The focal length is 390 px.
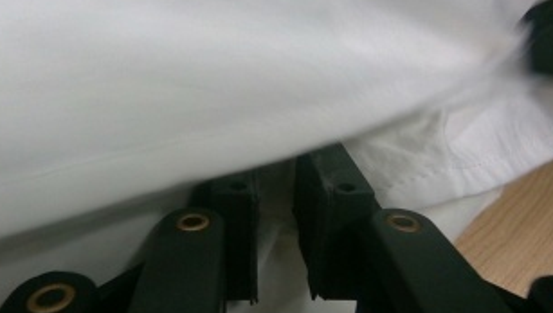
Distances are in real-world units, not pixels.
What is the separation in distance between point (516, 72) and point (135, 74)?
0.16m

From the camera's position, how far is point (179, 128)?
0.10 m

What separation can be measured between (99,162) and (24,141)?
0.02 m

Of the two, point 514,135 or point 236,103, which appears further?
point 514,135

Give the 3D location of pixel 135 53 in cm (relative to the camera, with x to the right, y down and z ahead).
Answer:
(-3.8, -2.8, 10.2)

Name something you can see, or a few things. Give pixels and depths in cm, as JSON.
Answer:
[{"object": "stitched hem", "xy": [487, 157], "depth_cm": 15.3}]

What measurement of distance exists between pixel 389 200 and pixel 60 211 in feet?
0.30

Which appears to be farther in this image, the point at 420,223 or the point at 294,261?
the point at 294,261

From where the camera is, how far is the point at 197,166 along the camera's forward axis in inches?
3.68

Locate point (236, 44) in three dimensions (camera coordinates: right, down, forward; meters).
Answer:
(-0.012, -0.035, 0.120)

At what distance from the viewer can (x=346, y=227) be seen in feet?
0.25

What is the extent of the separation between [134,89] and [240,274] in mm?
55

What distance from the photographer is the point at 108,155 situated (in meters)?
0.09

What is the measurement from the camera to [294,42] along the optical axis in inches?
5.28

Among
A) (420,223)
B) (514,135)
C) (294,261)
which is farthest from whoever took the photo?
(514,135)

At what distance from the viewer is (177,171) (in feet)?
0.30

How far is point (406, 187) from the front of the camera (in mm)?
126

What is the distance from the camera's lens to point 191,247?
65 millimetres
